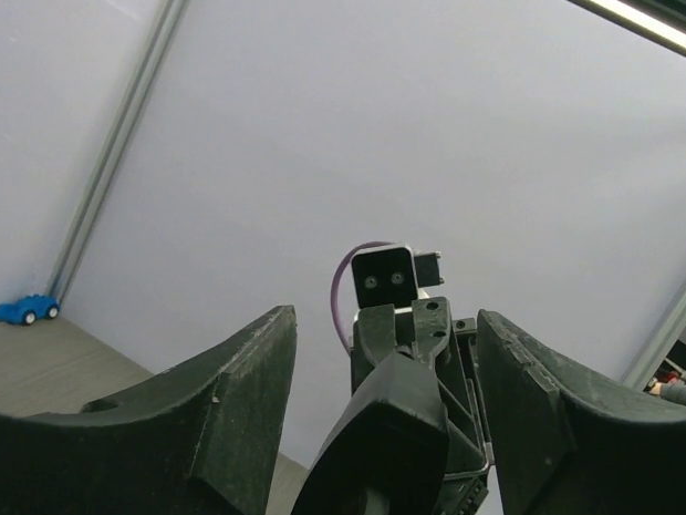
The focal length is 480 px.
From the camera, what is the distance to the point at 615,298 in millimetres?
752

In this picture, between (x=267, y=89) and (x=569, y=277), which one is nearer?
(x=569, y=277)

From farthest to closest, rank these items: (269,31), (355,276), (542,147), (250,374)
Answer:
(269,31) → (542,147) → (355,276) → (250,374)

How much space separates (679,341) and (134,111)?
1.113m

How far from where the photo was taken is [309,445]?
912 millimetres

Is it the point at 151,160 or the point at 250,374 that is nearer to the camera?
the point at 250,374

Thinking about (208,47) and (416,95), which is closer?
(416,95)

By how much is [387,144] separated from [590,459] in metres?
0.802

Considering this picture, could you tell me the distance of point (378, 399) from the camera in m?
0.108

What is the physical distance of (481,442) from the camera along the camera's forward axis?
8.96 inches

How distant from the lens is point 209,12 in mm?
892

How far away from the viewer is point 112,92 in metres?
0.895

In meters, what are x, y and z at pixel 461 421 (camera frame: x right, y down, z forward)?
(0.057, 0.078, 0.224)

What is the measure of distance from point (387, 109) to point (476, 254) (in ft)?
0.962

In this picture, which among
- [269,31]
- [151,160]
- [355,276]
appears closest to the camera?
[355,276]

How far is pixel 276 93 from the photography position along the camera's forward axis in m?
0.871

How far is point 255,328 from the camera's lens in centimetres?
12.7

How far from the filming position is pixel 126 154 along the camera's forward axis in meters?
0.957

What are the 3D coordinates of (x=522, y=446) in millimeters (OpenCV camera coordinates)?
(35, 36, 88)

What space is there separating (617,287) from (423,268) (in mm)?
589

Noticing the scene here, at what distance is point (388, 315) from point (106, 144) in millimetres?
837

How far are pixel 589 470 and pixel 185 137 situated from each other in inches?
37.62

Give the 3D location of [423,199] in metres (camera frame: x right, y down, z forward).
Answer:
(0.141, -0.100, 0.821)
